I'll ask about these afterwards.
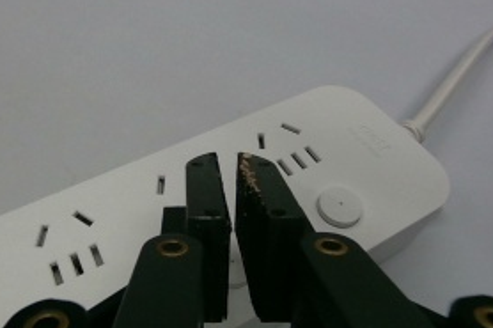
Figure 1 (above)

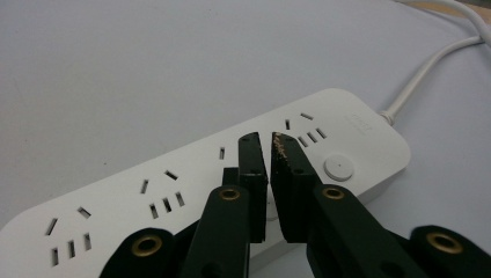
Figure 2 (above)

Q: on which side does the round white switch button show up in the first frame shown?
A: right
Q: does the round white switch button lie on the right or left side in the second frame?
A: right
